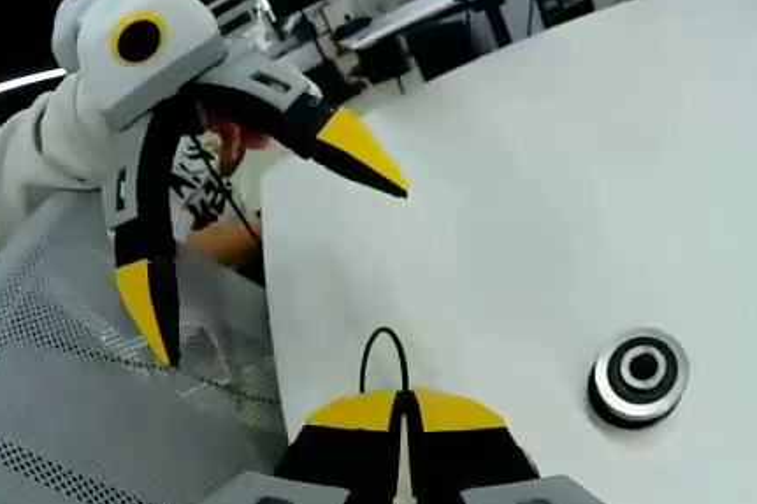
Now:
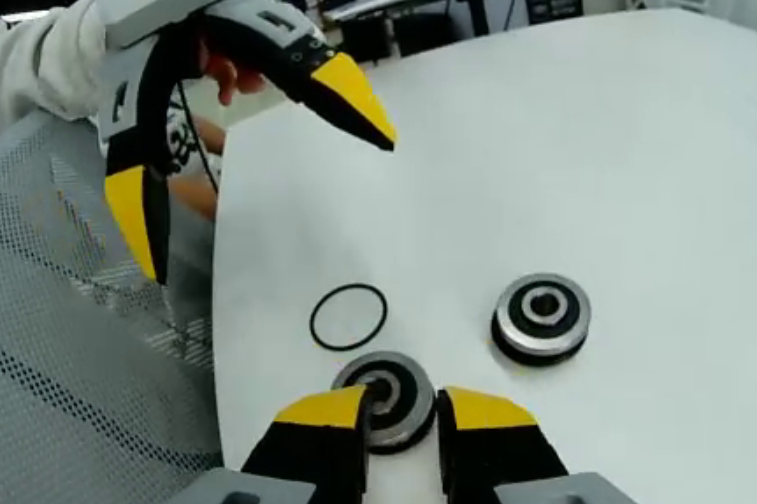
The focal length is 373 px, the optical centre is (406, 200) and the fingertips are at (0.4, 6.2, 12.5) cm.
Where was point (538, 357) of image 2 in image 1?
[636, 422]
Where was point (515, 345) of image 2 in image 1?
[613, 410]
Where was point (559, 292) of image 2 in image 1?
[656, 350]
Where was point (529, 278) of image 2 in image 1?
[622, 336]
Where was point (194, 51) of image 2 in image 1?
[194, 116]
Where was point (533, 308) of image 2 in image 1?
[632, 371]
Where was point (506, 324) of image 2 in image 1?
[605, 388]
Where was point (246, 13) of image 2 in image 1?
[239, 76]
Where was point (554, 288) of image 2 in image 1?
[650, 346]
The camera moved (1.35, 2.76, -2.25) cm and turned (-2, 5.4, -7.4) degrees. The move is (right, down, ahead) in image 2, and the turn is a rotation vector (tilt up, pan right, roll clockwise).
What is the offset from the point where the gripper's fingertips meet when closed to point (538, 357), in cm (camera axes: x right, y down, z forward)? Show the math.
In image 1: (636, 422)
Lens distortion: too large to triangulate
Estimated depth: about 14.1 cm
Right of the camera: about 5.6 cm
Down from the camera: about 6.6 cm
Offset = (right, down, depth) - fingertips = (5.6, 6.6, 14.1) - (0.4, 6.2, 12.5) = (5.2, 0.4, 1.6) cm
Between the fingers? no
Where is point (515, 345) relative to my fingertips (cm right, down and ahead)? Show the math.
In image 1: (613, 410)
Lens distortion: too large to triangulate
Estimated depth: about 14.2 cm
Right of the camera: about 4.5 cm
Down from the camera: about 6.0 cm
Offset = (right, down, depth) - fingertips = (4.5, 6.0, 14.2) - (0.4, 6.2, 12.5) = (4.1, -0.2, 1.7) cm
Between the fingers? no
